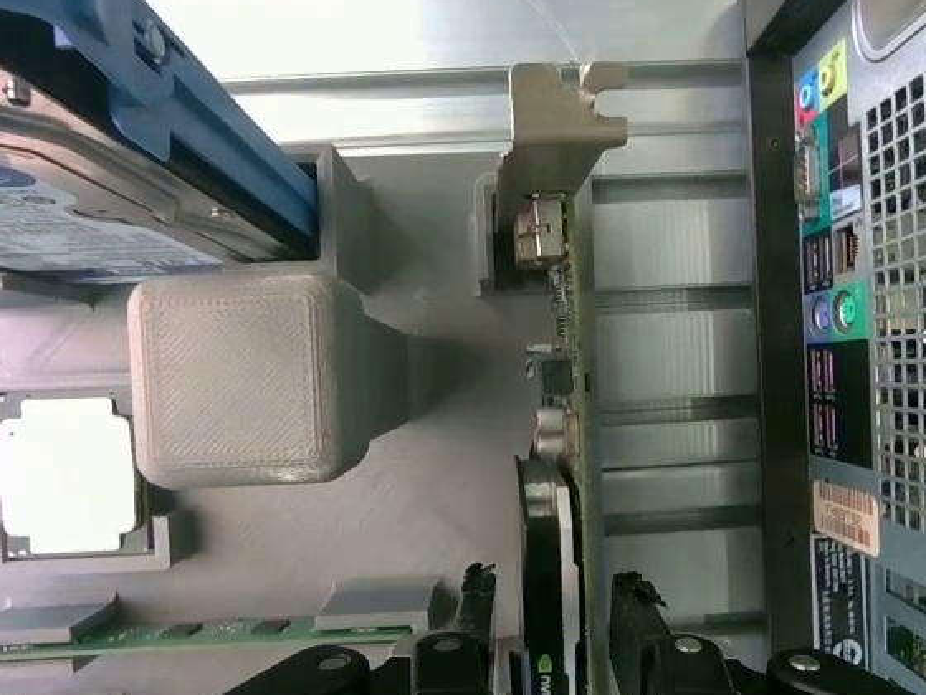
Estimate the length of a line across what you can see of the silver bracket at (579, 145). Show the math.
Real size ~ 1.8 cm
Edges: (513, 145), (622, 145)
Apparent size = 622 - 513 = 109 px
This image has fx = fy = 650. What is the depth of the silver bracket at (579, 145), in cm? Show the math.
Distance = focal length * real size / apparent size = 650 * 1.8 / 109 = 10.7 cm
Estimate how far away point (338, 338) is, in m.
0.087
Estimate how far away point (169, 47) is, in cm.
10.3
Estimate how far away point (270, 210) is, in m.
0.154
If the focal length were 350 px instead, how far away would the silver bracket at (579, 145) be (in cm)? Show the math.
Distance = focal length * real size / apparent size = 350 * 1.8 / 109 = 5.8 cm
